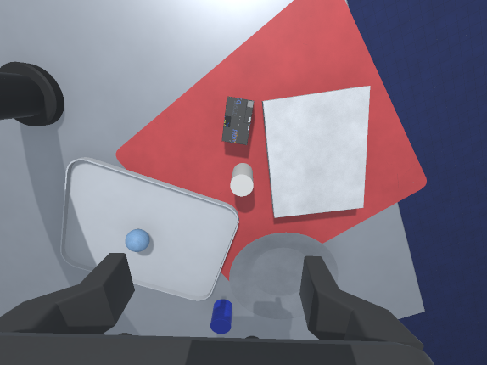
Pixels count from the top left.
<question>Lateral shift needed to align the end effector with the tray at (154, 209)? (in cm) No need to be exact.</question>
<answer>Around 16 cm left.</answer>
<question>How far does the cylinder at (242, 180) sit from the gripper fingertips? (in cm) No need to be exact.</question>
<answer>It's 26 cm.</answer>
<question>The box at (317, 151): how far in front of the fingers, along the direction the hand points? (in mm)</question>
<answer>I'd say 292 mm.</answer>
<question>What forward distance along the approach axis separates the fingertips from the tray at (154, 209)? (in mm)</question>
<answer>Around 318 mm forward.</answer>
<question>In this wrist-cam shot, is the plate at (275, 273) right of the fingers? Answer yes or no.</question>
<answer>Yes.</answer>
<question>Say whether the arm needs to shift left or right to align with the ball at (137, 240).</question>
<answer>For the ball at (137, 240), it's left.</answer>
